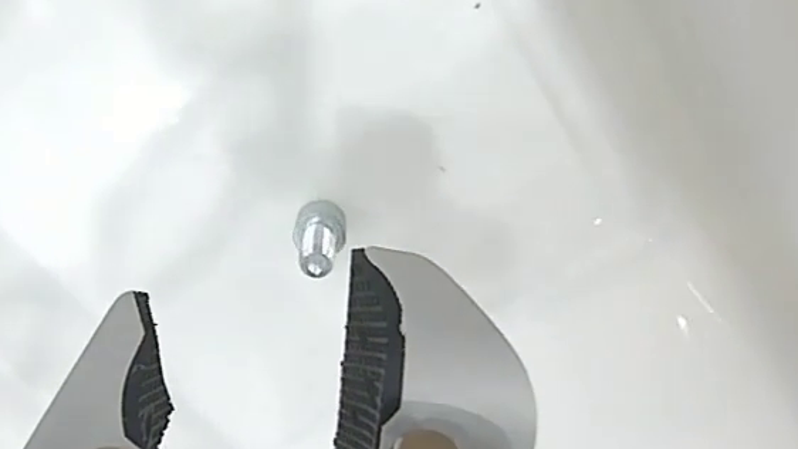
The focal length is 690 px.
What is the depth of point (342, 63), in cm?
14.3
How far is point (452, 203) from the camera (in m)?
0.159
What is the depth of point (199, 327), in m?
0.186
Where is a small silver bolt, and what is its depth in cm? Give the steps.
Pixel: (318, 233)
Opposite edges: (319, 201), (319, 277)
Apparent size = 277 - 201 = 76 px
True size: about 1.8 cm
Distance from the camera = focal length * true size / apparent size = 690 * 1.8 / 76 = 16.3 cm
